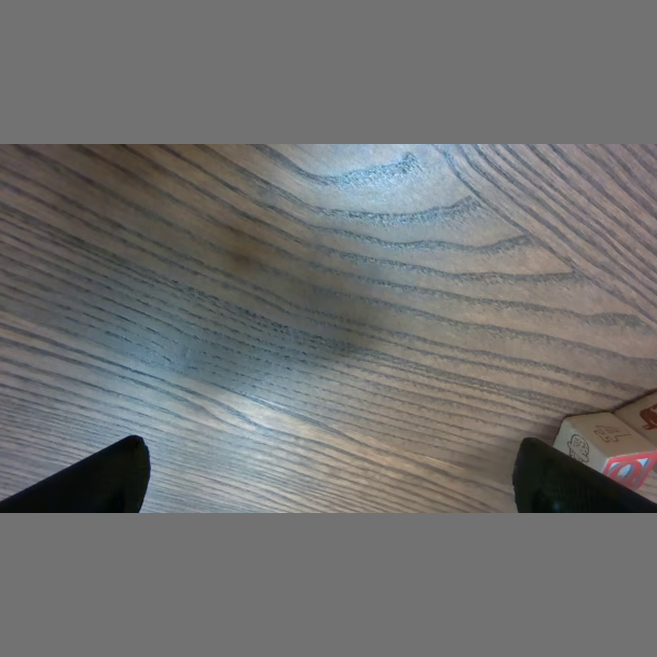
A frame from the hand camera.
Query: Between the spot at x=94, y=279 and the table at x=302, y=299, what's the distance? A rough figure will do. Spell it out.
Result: Three inches.
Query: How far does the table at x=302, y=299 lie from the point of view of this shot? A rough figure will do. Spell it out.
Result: Six inches.
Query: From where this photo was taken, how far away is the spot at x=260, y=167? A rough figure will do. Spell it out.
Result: Five inches.
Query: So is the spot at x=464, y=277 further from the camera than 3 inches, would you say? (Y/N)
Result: Y.
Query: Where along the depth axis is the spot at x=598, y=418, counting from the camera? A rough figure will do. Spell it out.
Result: Eight inches.
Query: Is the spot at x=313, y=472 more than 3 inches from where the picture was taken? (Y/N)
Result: Y.
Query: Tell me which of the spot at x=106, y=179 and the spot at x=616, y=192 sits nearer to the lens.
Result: The spot at x=106, y=179.
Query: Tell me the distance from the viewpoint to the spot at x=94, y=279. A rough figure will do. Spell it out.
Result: Five inches.
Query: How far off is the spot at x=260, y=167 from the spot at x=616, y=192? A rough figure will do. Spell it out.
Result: Six inches.
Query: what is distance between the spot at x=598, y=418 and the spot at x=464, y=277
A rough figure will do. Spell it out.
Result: Five inches.
